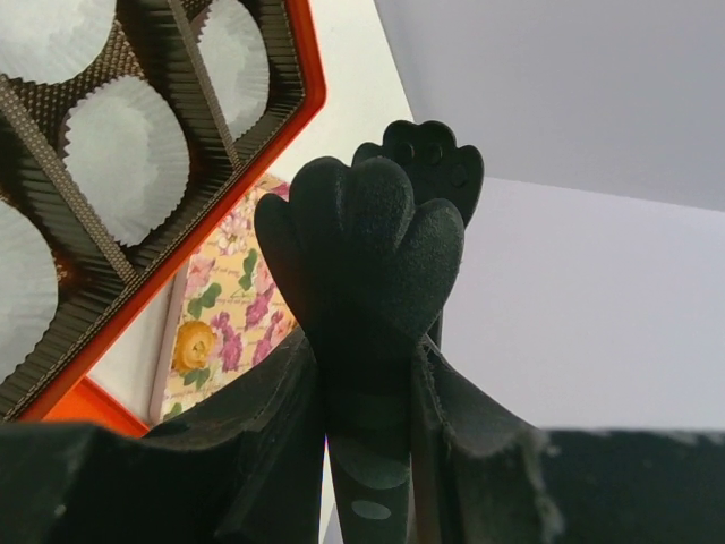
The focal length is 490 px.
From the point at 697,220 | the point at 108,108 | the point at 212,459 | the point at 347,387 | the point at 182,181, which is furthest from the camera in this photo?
the point at 697,220

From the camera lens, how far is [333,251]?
103 millimetres

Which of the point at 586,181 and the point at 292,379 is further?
the point at 586,181

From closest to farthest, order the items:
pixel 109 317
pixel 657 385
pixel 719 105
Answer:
pixel 109 317 → pixel 719 105 → pixel 657 385

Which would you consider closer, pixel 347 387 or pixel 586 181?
pixel 347 387

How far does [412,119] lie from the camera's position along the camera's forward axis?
29.82 inches

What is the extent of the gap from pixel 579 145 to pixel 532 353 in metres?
0.34

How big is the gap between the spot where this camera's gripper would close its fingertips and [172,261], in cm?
16.9

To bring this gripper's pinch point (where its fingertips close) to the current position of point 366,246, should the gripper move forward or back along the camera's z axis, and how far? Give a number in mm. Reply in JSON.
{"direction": "back", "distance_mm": 48}

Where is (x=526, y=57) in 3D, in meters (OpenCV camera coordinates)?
(0.206, -0.269, 0.607)

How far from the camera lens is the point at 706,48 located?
509mm

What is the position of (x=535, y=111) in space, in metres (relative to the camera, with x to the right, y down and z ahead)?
(0.250, -0.232, 0.700)

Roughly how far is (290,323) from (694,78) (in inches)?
21.25

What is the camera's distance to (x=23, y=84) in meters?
0.22

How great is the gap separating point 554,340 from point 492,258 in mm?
178

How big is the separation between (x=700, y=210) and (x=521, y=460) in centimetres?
94.8

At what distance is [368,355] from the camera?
11.4cm

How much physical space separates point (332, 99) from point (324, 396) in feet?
1.48

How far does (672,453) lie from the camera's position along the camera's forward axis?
0.03 metres

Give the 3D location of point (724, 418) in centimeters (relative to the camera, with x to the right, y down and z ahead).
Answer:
(52.9, 21.4, 68.4)

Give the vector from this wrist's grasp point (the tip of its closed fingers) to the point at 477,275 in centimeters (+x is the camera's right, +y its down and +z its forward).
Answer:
(20.4, -1.2, 71.7)

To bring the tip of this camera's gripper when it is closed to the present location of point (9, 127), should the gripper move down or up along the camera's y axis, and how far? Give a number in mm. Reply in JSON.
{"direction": "up", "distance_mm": 75}

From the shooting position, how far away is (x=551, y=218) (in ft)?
2.83

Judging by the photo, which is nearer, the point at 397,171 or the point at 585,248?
the point at 397,171

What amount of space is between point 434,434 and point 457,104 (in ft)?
2.43

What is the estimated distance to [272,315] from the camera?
0.48 metres

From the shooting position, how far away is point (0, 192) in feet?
0.75
